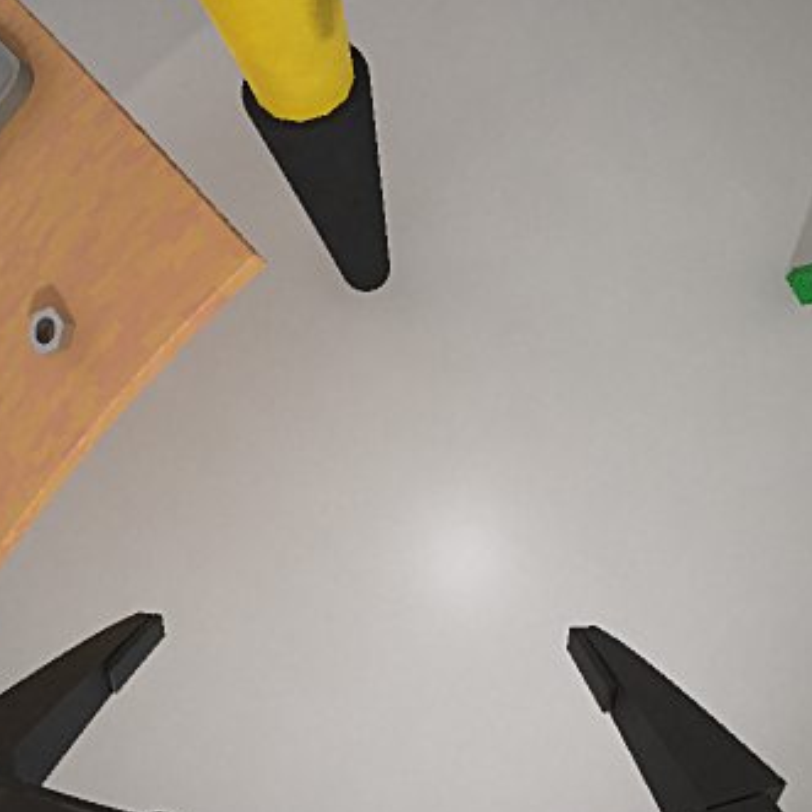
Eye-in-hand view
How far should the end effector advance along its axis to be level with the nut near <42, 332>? 23.7 centimeters.
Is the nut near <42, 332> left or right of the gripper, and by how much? Left 26.2 centimeters.
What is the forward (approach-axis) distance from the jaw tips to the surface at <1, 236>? 24.6 centimeters.
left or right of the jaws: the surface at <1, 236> Left.
